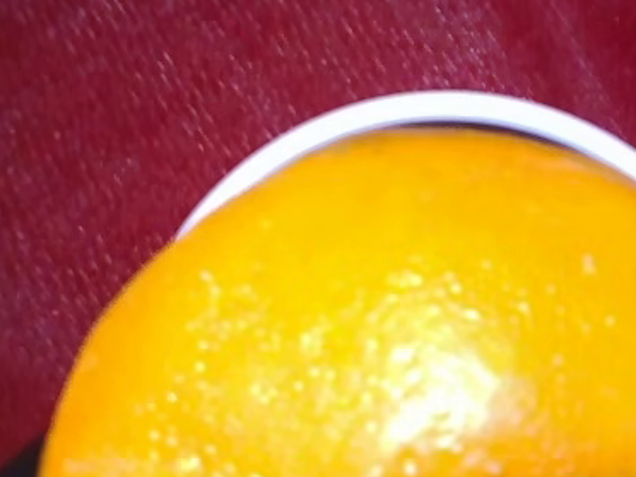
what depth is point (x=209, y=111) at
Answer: 7.8 inches
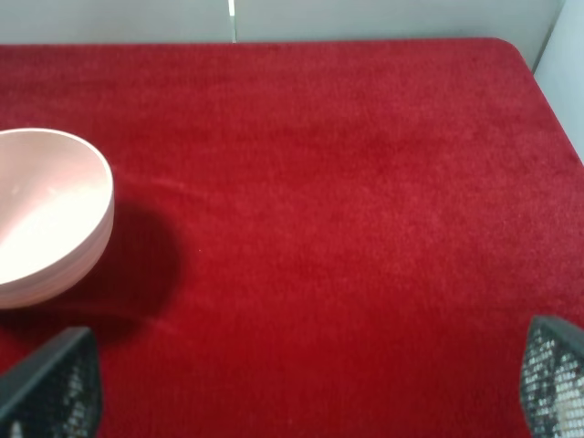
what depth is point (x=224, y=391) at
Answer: 14.8 inches
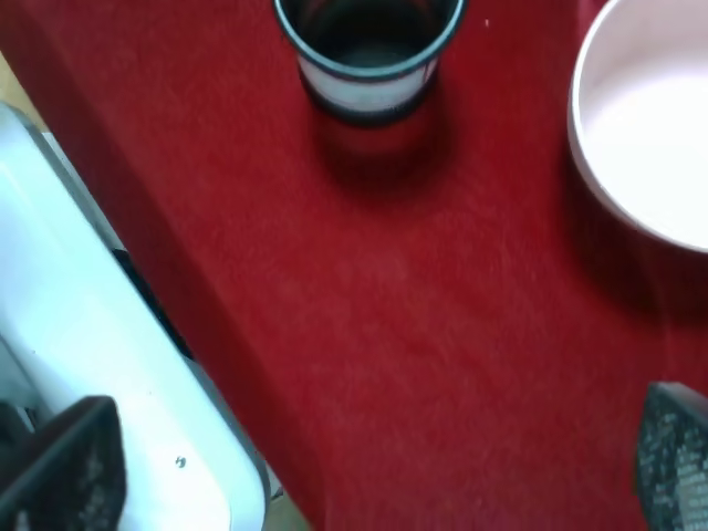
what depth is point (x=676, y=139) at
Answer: 15.3 inches
